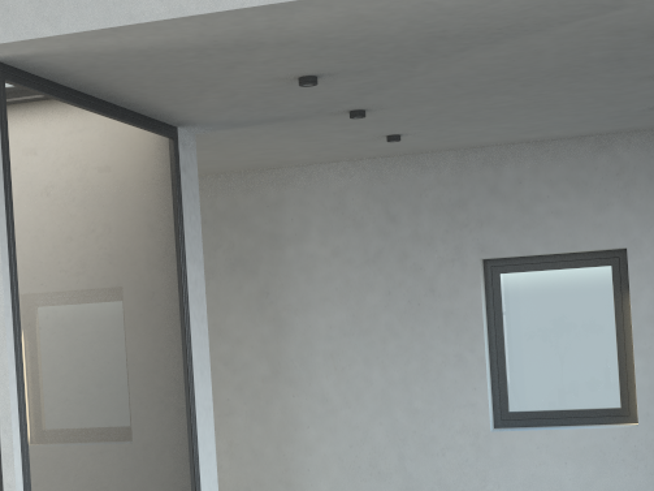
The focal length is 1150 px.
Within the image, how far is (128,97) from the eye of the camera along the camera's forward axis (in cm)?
497

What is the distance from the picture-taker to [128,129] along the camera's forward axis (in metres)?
5.24

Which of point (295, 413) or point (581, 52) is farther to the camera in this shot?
point (295, 413)

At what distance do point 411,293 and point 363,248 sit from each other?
1.43 feet

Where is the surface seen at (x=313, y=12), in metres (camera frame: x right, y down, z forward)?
(-0.04, -0.76, 3.81)

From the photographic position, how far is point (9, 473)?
4.00m

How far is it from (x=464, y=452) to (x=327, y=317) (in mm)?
1251

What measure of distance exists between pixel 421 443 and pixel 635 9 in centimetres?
394

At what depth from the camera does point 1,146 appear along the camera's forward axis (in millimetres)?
4121

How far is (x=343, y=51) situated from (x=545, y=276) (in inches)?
137

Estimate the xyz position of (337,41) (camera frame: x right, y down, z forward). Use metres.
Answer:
(0.04, -0.74, 4.23)

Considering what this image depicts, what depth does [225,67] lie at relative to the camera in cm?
452

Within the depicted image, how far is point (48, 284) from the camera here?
4.38 meters

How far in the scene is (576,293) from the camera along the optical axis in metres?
7.43

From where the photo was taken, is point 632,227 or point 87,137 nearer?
point 87,137

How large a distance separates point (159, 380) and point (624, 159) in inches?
134

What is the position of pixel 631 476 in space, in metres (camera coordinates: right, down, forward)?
(1.87, 1.42, 7.09)

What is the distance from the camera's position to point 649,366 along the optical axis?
7090mm

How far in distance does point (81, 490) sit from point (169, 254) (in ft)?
4.78

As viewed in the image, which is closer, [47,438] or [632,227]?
[47,438]

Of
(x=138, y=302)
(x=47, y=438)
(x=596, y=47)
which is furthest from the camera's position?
(x=138, y=302)

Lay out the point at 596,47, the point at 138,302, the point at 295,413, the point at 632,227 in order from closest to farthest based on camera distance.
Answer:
1. the point at 596,47
2. the point at 138,302
3. the point at 632,227
4. the point at 295,413

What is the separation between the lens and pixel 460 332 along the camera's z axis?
738 cm
